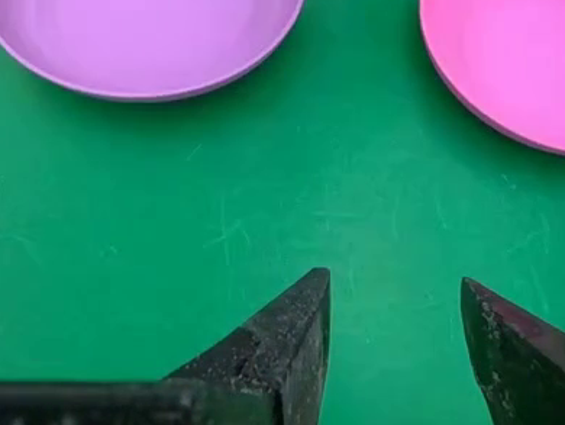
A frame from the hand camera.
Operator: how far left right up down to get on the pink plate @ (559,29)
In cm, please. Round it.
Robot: 14 to the right and 5 up
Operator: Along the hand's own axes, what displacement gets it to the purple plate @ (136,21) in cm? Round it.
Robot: 14 to the left, 6 up and 22 forward
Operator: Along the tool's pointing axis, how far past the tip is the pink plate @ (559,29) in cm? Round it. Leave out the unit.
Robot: 26
